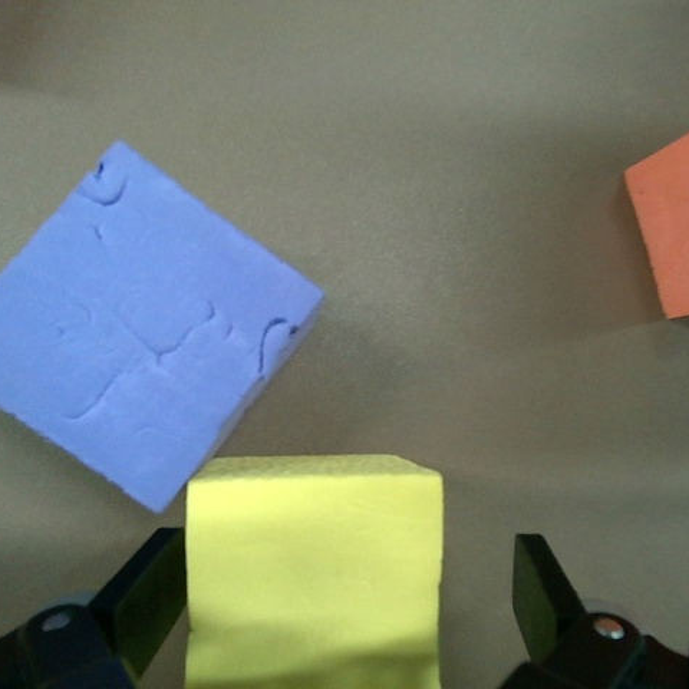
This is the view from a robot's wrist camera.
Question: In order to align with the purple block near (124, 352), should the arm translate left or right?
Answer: Going by the photo, left.

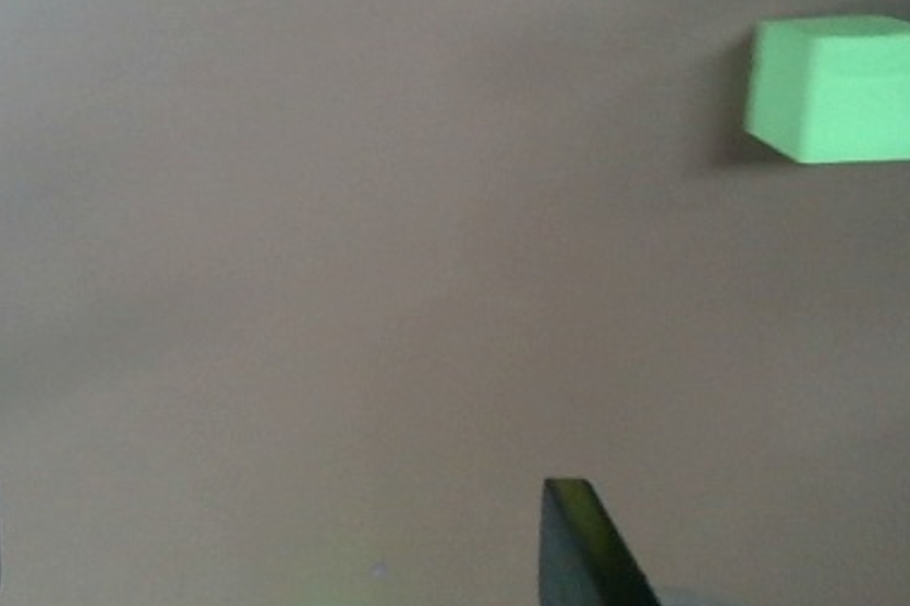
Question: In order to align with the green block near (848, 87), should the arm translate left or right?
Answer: Going by the photo, right.

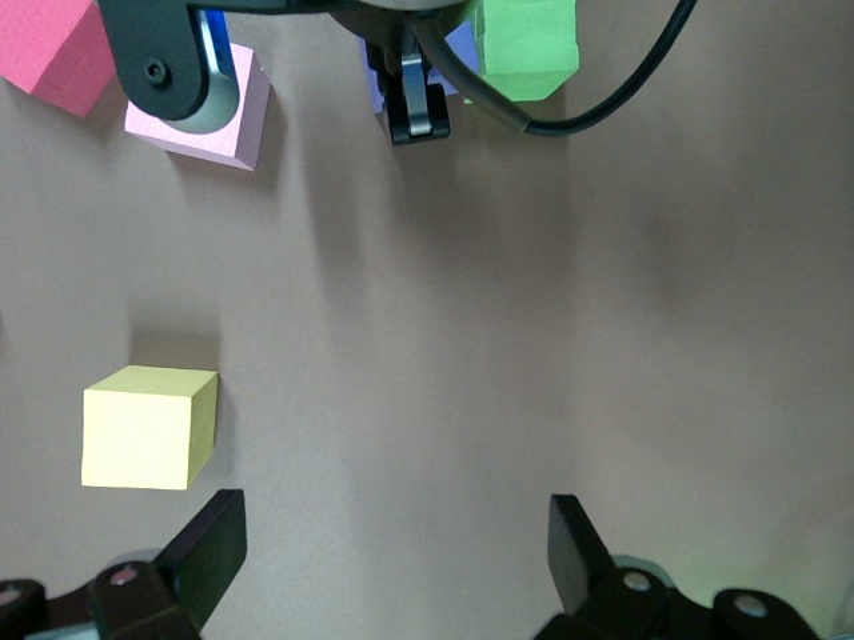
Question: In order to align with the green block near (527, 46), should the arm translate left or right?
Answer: Going by the photo, right.

